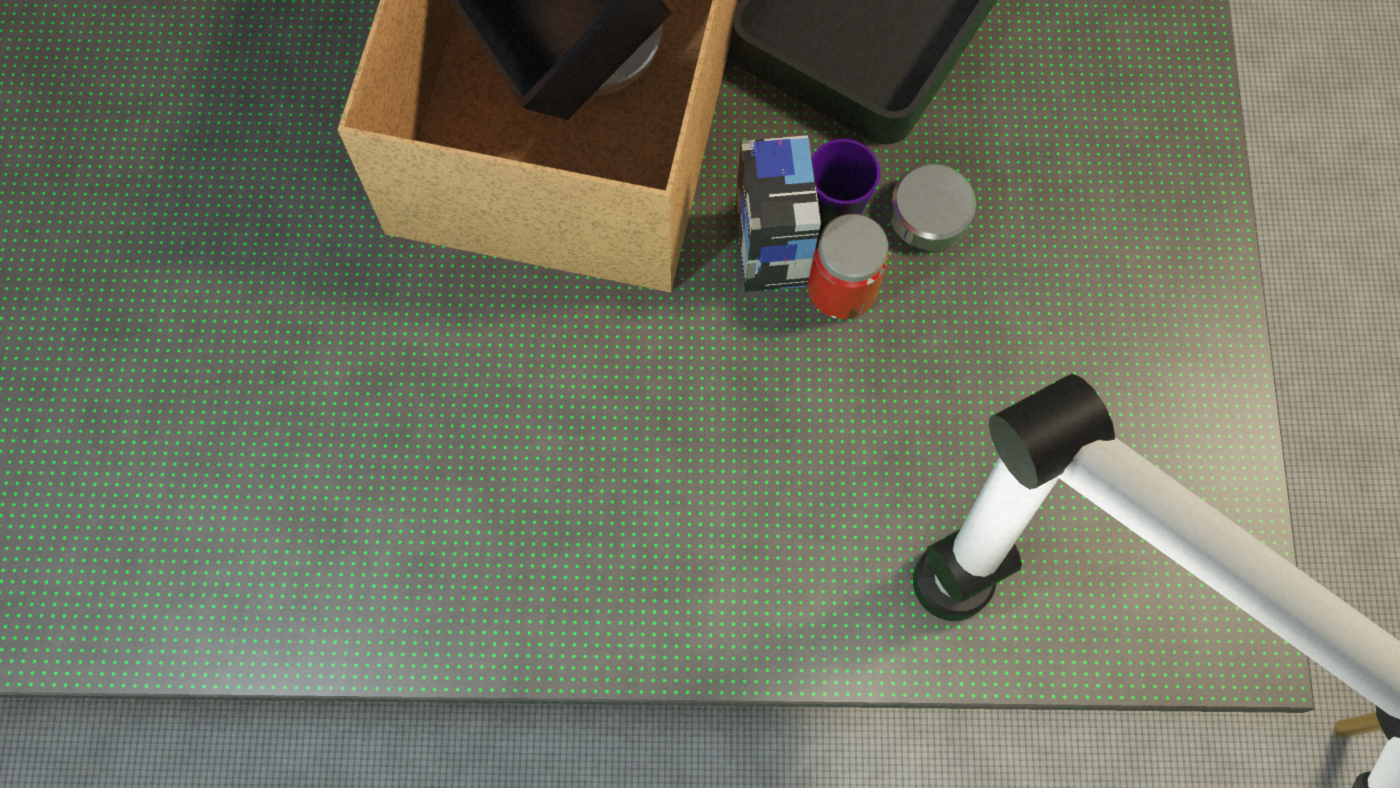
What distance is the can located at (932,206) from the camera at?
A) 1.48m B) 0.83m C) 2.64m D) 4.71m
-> A
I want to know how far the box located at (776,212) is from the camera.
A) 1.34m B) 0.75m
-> A
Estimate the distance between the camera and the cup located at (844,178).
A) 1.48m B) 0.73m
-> A
